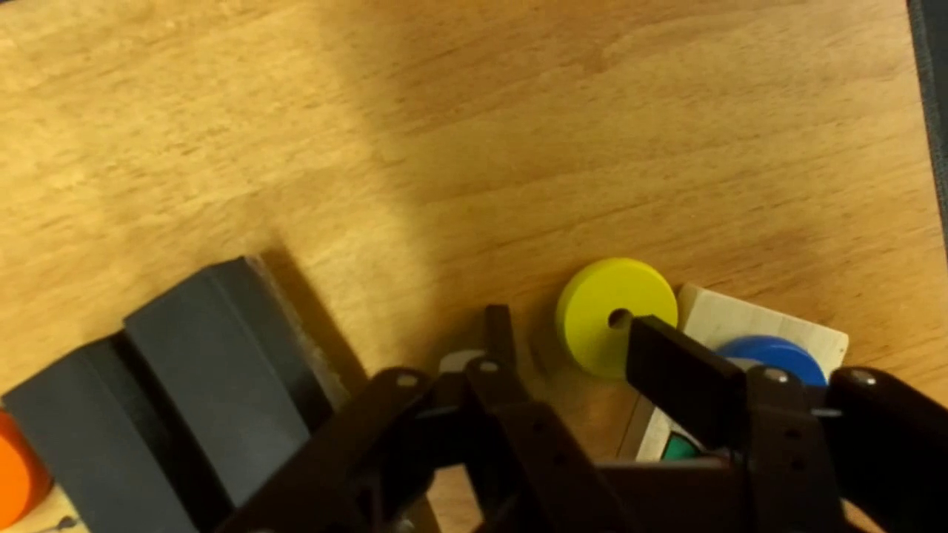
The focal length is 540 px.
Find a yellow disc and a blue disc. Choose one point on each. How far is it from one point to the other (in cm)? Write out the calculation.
Yellow disc: at (592, 297), depth ≈ 16.3 cm
Blue disc: at (774, 352), depth ≈ 15.2 cm
Offset across the image ≈ 5.1 cm
Depth offset = 16.3 − 15.2 = 1.1 cm
Distance = √(offset across the image² + depth offset²) = √(5.1² + 1.1²) = 5.2 cm
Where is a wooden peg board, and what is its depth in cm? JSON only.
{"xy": [740, 319], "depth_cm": 16.1}
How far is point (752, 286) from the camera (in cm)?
17.8
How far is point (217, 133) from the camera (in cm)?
15.5
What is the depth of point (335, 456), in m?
0.094
